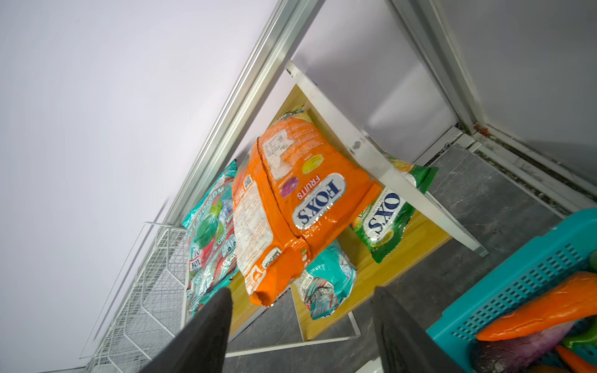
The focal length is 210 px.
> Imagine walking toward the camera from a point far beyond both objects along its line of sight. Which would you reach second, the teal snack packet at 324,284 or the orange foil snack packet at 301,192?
the orange foil snack packet
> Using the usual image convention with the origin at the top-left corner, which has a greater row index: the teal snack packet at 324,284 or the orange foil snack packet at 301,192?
the teal snack packet
